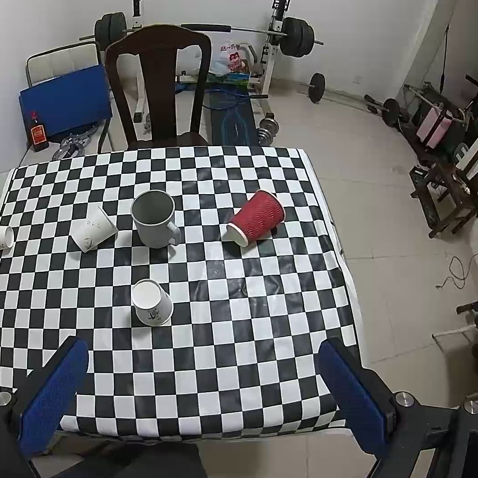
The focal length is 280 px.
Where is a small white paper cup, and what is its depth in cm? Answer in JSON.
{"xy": [152, 302], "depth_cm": 42.7}
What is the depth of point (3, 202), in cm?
60.4
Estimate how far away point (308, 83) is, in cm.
202.6
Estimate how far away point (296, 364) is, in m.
0.468
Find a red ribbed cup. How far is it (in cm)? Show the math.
Pixel: (256, 218)
Edges: (234, 241), (276, 199)
Size in pixels = √((276 − 234)² + (241 − 199)²) = 59 px
Real size ≈ 11.8 cm
Depth = focal length × real size ÷ size in pixels = 280 × 11.8 ÷ 59 = 56.0 cm
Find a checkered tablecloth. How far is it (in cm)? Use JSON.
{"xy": [249, 359], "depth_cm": 47.1}
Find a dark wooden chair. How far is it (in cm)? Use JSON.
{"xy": [159, 83], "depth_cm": 92.6}
